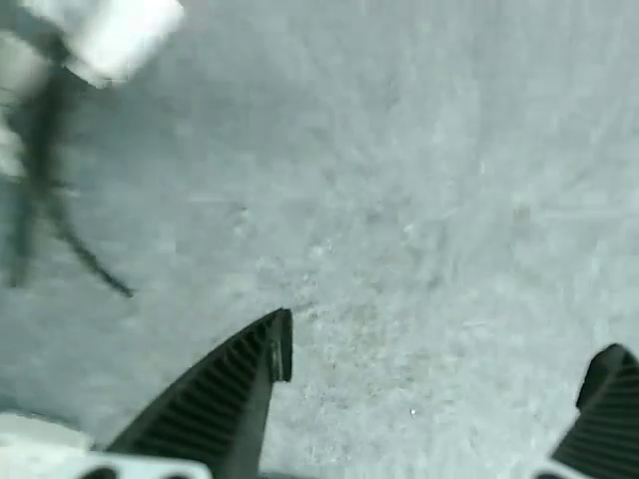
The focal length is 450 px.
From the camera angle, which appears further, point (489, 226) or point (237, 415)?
point (489, 226)

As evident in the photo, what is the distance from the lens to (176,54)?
232 millimetres

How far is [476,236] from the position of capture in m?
0.244

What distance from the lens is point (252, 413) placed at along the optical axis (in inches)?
3.72

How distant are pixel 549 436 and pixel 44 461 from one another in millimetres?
274

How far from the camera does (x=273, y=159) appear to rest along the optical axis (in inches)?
9.30

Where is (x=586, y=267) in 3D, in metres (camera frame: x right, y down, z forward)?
(0.142, 0.015, 0.248)

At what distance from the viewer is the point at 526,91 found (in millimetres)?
242

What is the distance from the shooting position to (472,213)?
24.3 centimetres

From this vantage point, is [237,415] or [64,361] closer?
[237,415]

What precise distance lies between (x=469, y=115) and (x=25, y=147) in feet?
0.760

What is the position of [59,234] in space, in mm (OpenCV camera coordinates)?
(-139, -3, 233)

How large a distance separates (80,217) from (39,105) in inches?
2.38

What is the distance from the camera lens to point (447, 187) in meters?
0.242

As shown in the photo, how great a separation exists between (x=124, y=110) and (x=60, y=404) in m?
0.159

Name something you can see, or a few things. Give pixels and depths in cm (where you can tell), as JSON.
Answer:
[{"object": "white block", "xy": [121, 34], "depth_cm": 22.6}, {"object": "dark cord", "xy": [40, 170]}]

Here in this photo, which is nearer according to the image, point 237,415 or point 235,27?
point 237,415

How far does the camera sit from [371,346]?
0.244 meters
